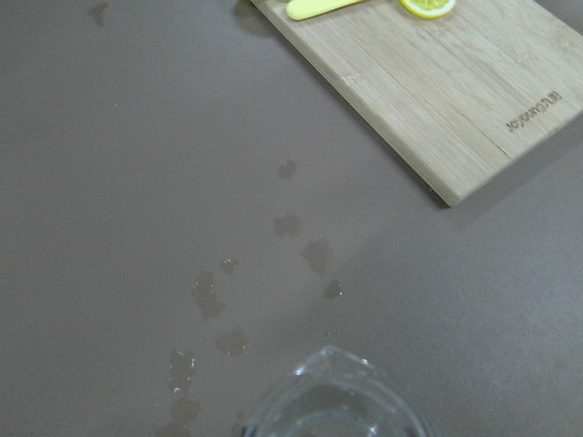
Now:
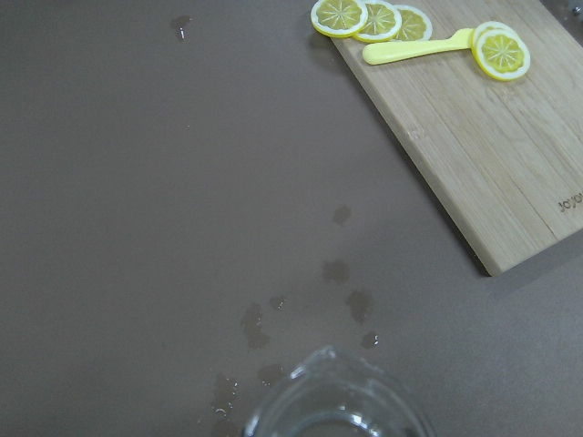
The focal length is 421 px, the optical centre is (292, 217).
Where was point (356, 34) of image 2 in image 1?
out of view
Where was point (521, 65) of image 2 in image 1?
[447, 1]
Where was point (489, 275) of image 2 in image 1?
[448, 205]
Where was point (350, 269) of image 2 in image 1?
[303, 222]
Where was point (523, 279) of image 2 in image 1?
[484, 206]
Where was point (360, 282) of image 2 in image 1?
[315, 233]
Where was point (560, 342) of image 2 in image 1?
[533, 262]
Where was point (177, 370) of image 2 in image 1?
[126, 355]
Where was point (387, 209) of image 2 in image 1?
[334, 158]
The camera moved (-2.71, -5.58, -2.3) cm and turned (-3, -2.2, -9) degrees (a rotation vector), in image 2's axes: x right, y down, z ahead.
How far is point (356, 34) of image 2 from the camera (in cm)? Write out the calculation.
Match in image 1: out of view, so can't triangulate
Estimated depth: about 42.6 cm
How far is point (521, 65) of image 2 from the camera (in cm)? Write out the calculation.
Match in image 1: (447, 1)
Lens distortion: small
Corrected for the turn = (447, 1) rotated by (3, 2.2, 9) degrees = (506, -2)
Parallax in y = -2 - 65 = -67 px
Pixels from centre = -2 - 217 = -219 px
Depth = (focal length * move down - pixels from centre * move ahead) / parallax = (421 * (-5.58) - (-219) * (-2.3)) / (-67) = (-2349.18 - 503.7) / (-67) = -2852.88 / (-67) = 42.6 cm
